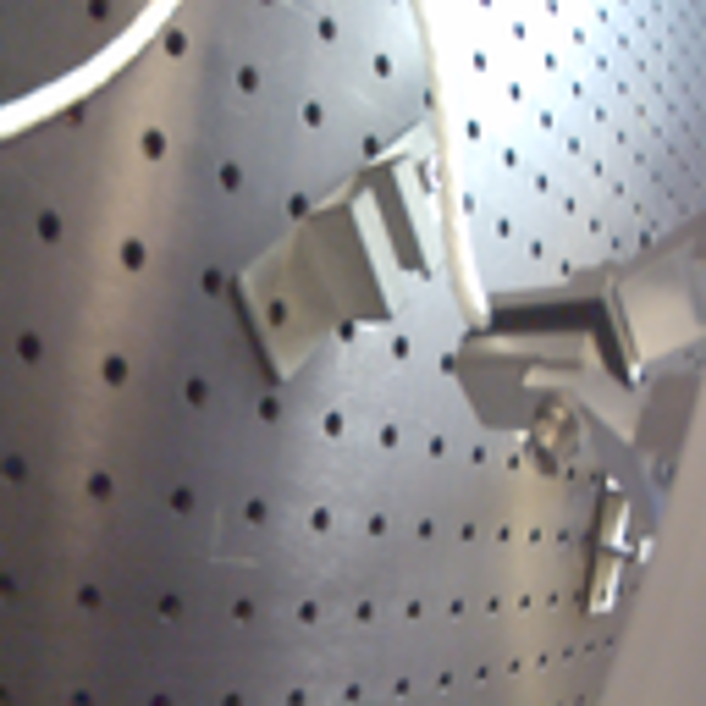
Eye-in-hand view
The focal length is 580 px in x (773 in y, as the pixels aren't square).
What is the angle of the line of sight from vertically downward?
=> 36 degrees
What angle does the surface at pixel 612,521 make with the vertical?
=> 84 degrees
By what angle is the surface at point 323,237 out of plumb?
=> 0 degrees
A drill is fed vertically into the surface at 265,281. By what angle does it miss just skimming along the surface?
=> 86 degrees
